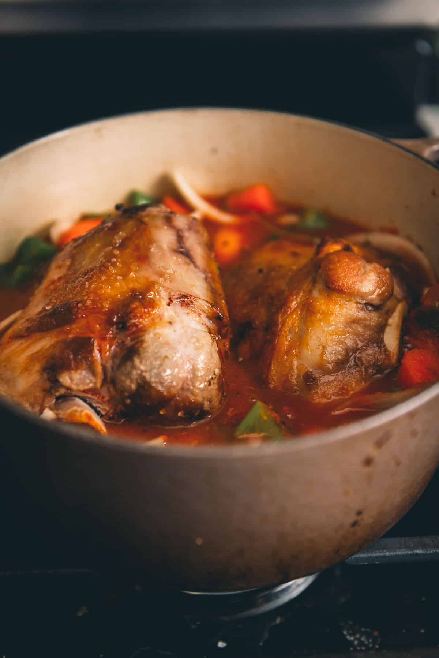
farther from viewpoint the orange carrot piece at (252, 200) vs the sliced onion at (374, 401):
the orange carrot piece
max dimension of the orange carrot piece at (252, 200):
3.1 centimetres
